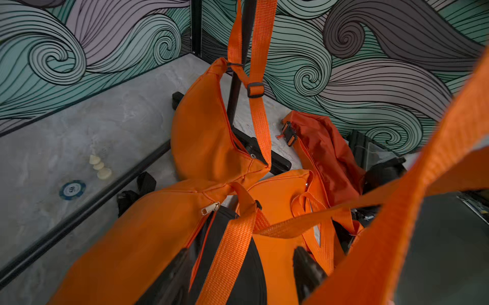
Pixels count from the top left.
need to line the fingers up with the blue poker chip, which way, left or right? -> left
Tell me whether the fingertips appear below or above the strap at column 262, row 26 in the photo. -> below
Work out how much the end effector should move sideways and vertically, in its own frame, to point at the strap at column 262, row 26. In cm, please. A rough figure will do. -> right 3 centimeters, up 13 centimeters
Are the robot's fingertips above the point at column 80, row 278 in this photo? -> yes
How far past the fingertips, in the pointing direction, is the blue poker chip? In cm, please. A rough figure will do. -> 21 centimeters
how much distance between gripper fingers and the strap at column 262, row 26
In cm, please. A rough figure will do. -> 23 centimeters
